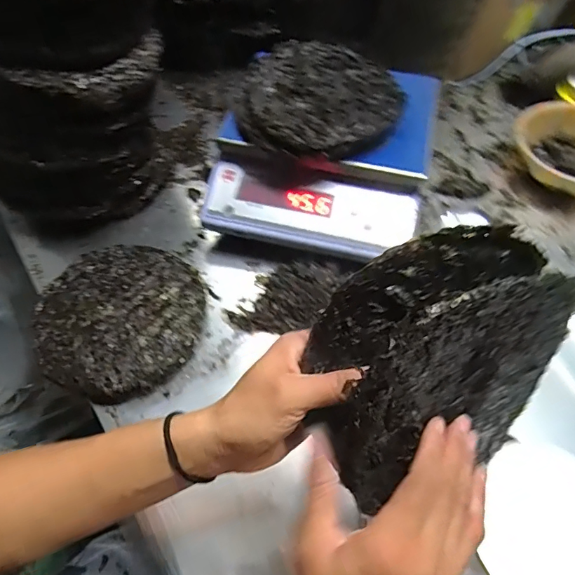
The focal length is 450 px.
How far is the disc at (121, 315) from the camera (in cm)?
55.3
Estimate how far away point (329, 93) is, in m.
0.569
